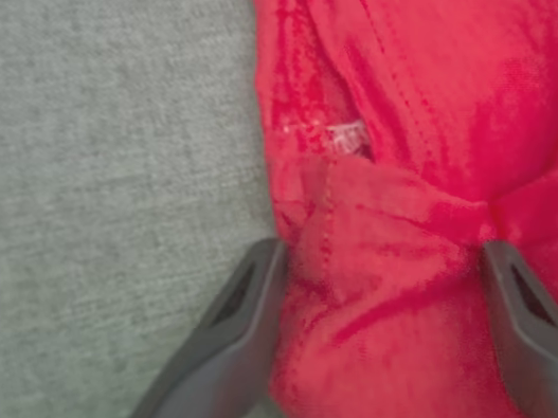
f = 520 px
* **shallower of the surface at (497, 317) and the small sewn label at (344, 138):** The surface at (497, 317).
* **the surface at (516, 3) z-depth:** 4.5 inches.
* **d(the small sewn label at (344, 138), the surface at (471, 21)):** 1.7 inches.
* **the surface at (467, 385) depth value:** 3.5 inches.
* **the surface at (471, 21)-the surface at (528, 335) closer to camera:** The surface at (528, 335).
